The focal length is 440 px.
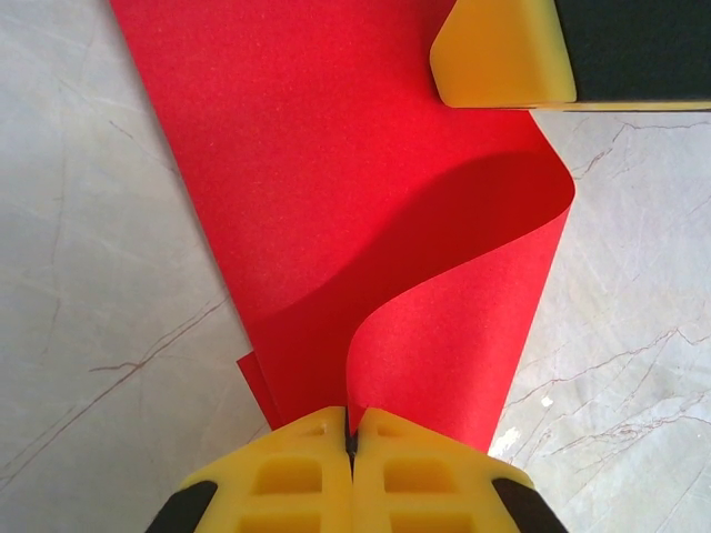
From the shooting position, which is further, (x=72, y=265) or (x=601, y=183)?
(x=601, y=183)

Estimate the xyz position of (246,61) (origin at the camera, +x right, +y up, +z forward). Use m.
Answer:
(-0.021, 0.041, 0.086)

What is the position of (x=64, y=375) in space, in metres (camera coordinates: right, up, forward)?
(-0.050, -0.019, 0.075)

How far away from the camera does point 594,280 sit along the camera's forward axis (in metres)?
0.148

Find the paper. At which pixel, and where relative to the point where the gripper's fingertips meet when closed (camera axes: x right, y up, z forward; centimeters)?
[333,166], offset (-0.4, 5.8, 0.3)

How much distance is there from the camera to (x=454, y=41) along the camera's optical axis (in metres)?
0.096

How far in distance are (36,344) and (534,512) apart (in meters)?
0.081

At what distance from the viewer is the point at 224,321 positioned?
88mm

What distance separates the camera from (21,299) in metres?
0.072

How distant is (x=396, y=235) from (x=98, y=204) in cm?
6.2

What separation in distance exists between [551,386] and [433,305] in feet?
0.203

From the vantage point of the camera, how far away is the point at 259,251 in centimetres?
8.9

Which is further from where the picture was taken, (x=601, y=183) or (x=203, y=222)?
(x=601, y=183)

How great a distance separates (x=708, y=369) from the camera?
0.191 m

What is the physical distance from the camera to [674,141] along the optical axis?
170 millimetres

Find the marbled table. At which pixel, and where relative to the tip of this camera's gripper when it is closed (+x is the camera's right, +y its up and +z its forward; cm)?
[88, 277], offset (-4.7, 3.4, -1.6)

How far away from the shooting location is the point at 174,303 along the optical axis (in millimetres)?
84

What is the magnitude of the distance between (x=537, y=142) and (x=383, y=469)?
10.4 centimetres

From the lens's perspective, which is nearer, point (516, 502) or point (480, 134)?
point (516, 502)
